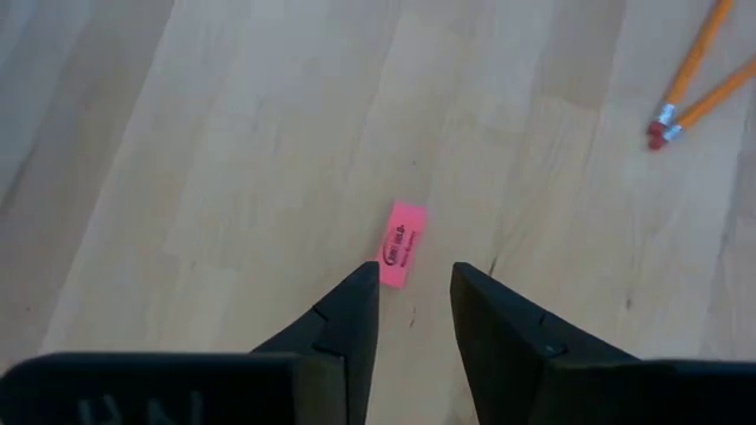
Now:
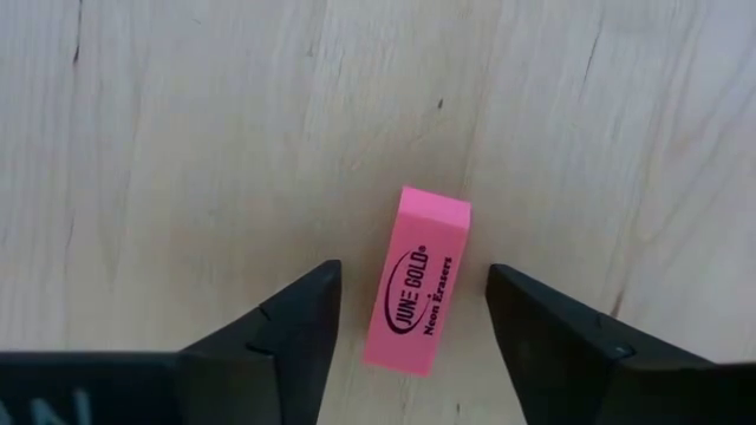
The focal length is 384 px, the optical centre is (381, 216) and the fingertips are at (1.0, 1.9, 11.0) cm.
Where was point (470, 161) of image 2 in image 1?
[427, 189]
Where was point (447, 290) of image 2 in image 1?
[412, 246]
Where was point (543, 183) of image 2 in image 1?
[459, 201]
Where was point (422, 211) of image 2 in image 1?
[403, 211]
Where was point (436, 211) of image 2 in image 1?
[409, 208]
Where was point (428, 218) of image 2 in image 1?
[405, 213]
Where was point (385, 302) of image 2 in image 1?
[383, 250]
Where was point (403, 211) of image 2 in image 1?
[394, 210]
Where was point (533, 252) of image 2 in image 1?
[453, 234]
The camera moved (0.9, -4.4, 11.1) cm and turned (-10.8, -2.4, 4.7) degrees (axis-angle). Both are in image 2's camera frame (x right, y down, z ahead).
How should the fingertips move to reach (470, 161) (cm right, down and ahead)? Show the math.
In image 1: (427, 189)
Lens distortion: small
Without the rotation = (427, 189) rotated by (10.8, 2.4, -4.7) degrees = (440, 109)
Disparity in y = 109 − 161 = -52 px
Pixels from centre = 109 − 216 = -107 px
Depth = (focal length × move down − pixels from centre × move ahead) ÷ disparity = (384 × (-4.4) − (-107) × 11.1) ÷ (-52) = (-1689.6 − (-1187.7)) ÷ (-52) = -501.9 ÷ (-52) = 9.7 cm
Right of the camera = (x − centre x) × depth ÷ focal length = (470 − 381) × 9.7 ÷ 384 = 2.2 cm
Down from the camera = (y − centre y) × depth ÷ focal length = (161 − 216) × 9.7 ÷ 384 = -1.4 cm
Offset = (right, down, depth) − fingertips = (2.2, -1.4, 9.7) − (1.0, 1.9, 11.0) = (1.2, -3.3, -1.3) cm
Between the fingers? no
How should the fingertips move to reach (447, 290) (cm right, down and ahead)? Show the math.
In image 1: (412, 246)
Lens distortion: small
Without the rotation = (412, 246) rotated by (10.8, 2.4, -4.7) degrees = (428, 170)
Disparity in y = 170 − 290 = -120 px
Pixels from centre = 170 − 216 = -46 px
Depth = (focal length × move down − pixels from centre × move ahead) ÷ disparity = (384 × (-4.4) − (-46) × 11.1) ÷ (-120) = (-1689.6 − (-510.6)) ÷ (-120) = -1179 ÷ (-120) = 9.8 cm
Right of the camera = (x − centre x) × depth ÷ focal length = (447 − 381) × 9.8 ÷ 384 = 1.7 cm
Down from the camera = (y − centre y) × depth ÷ focal length = (290 − 216) × 9.8 ÷ 384 = 1.9 cm
Offset = (right, down, depth) − fingertips = (1.7, 1.9, 9.8) − (1.0, 1.9, 11.0) = (0.7, 0.0, -1.2) cm
Between the fingers? yes
